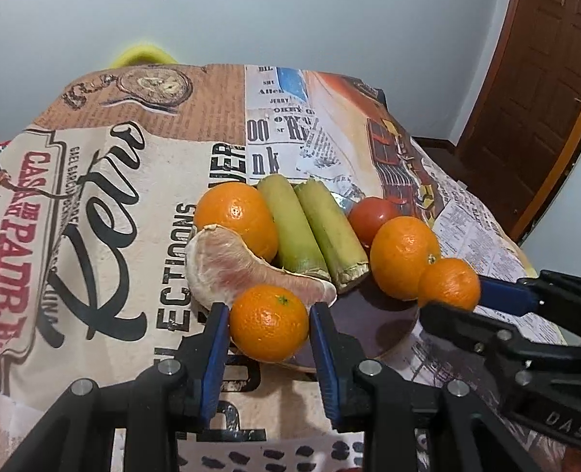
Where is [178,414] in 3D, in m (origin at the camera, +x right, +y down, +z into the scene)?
(-0.028, 0.046, 0.063)

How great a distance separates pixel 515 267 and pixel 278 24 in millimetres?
1242

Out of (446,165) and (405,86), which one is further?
(446,165)

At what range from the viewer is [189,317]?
0.191 metres

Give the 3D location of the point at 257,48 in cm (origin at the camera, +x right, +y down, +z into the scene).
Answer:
(-13.0, -80.9, 109.8)

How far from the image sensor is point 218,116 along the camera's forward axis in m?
0.402

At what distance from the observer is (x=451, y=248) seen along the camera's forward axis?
0.301 m

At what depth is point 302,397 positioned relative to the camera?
0.169 m

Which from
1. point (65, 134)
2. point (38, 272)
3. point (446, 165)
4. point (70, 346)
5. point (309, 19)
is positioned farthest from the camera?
point (446, 165)

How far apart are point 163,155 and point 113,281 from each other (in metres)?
0.178

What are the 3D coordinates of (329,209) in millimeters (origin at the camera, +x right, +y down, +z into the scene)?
(33, -22, 251)

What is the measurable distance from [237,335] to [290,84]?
491mm

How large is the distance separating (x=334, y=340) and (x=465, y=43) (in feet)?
7.064

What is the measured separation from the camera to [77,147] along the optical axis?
0.281 metres

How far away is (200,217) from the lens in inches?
7.21

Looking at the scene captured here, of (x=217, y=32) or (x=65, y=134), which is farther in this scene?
(x=217, y=32)

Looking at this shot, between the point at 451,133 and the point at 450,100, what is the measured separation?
32.0 centimetres

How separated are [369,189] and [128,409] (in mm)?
328

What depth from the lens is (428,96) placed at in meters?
1.634

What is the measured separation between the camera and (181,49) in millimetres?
977

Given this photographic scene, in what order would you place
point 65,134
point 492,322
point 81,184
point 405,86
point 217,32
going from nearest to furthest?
point 492,322 → point 81,184 → point 65,134 → point 217,32 → point 405,86

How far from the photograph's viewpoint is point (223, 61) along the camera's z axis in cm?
108.8
